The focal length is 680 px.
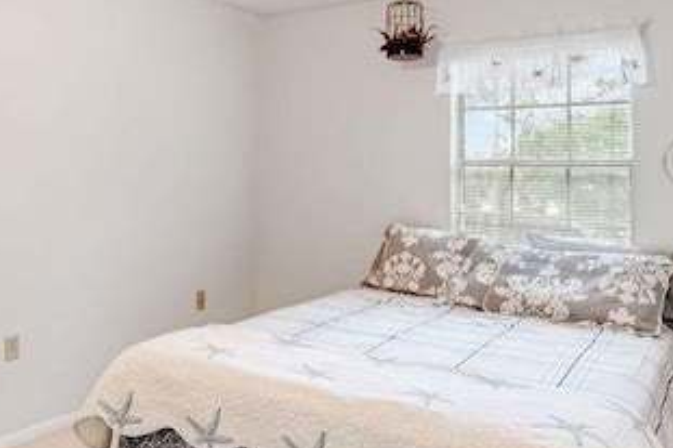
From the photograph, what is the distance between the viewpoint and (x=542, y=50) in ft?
11.7

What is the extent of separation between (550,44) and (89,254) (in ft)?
8.28

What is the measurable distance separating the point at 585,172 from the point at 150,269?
2.31 meters

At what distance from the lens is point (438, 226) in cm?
391

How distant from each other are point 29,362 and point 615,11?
322 cm

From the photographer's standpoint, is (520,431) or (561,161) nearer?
(520,431)

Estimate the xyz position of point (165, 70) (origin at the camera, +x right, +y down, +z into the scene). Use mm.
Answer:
(-970, -866, 3726)

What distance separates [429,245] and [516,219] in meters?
0.50

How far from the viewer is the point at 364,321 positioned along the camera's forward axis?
293cm

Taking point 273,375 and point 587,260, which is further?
point 587,260

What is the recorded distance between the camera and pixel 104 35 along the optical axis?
3320mm

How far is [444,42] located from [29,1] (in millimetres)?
2173

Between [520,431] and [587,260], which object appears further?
[587,260]

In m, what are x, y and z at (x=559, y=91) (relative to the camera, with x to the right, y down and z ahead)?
(1.10, -0.67, 3.62)

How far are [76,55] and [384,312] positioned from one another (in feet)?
6.29

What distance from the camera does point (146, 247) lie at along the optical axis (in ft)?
11.9

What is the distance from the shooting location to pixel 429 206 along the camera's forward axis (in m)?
3.93

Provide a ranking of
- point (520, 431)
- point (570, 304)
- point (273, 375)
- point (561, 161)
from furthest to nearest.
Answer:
point (561, 161), point (570, 304), point (273, 375), point (520, 431)

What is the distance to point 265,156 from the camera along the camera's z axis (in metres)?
4.48

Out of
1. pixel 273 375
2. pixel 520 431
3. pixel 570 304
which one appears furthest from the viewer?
pixel 570 304

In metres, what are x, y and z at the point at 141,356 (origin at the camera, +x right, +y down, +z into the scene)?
(-0.66, 0.45, 2.24)

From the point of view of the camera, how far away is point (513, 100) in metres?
3.74

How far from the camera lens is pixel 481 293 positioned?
328 centimetres
